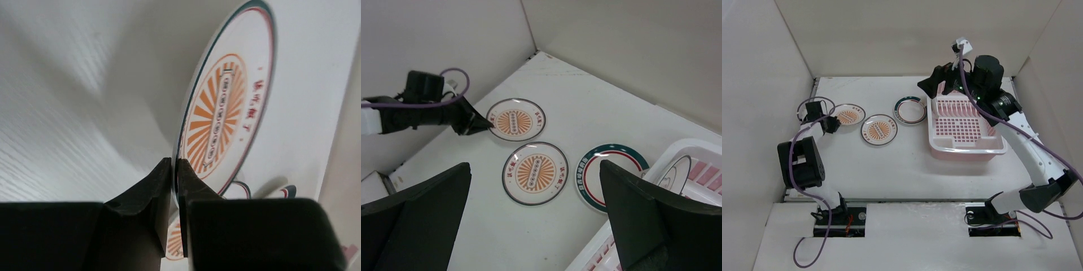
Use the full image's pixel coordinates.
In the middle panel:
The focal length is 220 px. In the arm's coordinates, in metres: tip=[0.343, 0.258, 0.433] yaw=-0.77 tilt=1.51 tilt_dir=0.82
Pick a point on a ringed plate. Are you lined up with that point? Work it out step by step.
Ringed plate: pixel (674, 172)
Going straight down, the gripper lands at: (583, 257)
Offset right in the picture ≈ 0.189 m
Offset up in the picture ≈ 0.115 m
Picture right, in the arm's axes = (cos(yaw), sin(yaw)) = (cos(-0.77), sin(-0.77)) = (0.718, -0.696)
Picture up, in the arm's axes = (-sin(yaw), cos(yaw)) = (0.696, 0.718)
Move = offset right × picture right + offset up × picture up = 0.189 × (0.718, -0.696) + 0.115 × (0.696, 0.718) = (0.216, -0.049) m
New position = tip + move = (0.343, 0.258) + (0.216, -0.049) = (0.559, 0.209) m
Distance to move = √(0.216² + (-0.049)²) = 0.221 m
Lined up (within 0.02 m)? 0.221 ≥ 0.02, so no
